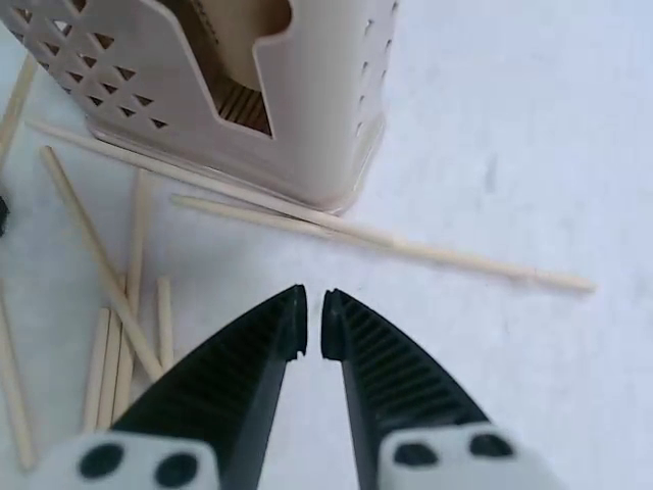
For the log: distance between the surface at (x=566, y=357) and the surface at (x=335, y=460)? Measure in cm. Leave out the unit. 10.5
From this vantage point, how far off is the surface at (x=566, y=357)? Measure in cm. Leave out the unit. 19.5
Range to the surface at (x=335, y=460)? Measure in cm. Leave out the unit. 18.1
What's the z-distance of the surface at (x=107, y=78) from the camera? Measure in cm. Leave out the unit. 17.6
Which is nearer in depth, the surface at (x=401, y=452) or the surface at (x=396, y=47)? surface at (x=401, y=452)
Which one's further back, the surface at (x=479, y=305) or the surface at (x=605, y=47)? surface at (x=605, y=47)
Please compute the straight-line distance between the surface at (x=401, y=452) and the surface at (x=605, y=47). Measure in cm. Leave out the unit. 26.6
